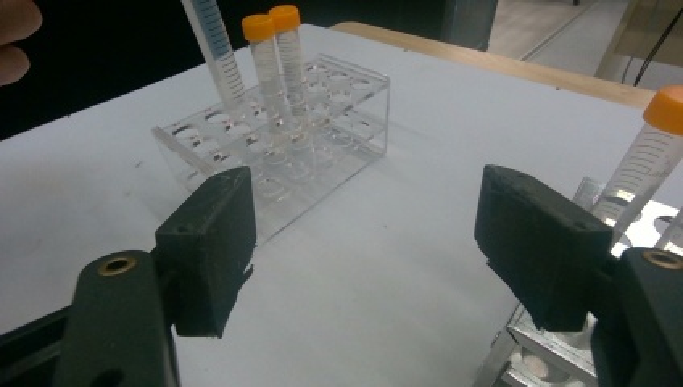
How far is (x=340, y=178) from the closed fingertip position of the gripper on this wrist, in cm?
17.9

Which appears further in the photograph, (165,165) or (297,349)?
(165,165)

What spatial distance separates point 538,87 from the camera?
392mm

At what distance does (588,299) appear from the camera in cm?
7.2

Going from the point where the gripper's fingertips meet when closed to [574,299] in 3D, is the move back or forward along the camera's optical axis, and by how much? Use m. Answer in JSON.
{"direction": "back", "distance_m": 0.040}

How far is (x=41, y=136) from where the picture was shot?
362 mm

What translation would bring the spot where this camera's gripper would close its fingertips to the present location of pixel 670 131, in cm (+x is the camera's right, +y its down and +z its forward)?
(11.1, -2.9, 1.5)

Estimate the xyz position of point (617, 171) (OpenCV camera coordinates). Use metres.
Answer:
(0.122, -0.010, 0.154)

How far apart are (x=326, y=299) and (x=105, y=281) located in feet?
0.536

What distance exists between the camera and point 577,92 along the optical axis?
41.8 cm

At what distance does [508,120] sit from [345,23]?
40.5 centimetres

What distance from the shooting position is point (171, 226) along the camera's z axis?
0.230ft

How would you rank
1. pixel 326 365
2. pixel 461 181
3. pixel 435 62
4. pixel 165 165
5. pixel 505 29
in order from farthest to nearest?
pixel 505 29 → pixel 435 62 → pixel 165 165 → pixel 461 181 → pixel 326 365

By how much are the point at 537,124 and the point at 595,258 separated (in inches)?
12.38

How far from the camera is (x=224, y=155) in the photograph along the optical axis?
211mm

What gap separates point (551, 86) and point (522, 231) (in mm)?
389

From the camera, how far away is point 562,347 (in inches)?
4.59

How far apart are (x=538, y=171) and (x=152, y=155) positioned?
34.5 centimetres

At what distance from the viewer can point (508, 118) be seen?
0.351 m

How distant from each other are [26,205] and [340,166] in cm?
26.1

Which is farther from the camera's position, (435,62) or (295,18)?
(435,62)

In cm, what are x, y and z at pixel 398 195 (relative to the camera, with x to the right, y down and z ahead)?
(4.5, 0.2, 27.6)

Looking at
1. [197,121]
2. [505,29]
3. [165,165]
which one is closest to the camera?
[197,121]

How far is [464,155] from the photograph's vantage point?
1.017ft

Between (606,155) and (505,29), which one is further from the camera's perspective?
(505,29)

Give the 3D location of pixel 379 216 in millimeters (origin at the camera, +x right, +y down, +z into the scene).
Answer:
(28, 18, 261)

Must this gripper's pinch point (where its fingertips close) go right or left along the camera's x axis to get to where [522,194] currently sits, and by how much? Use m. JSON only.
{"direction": "right", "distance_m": 0.034}
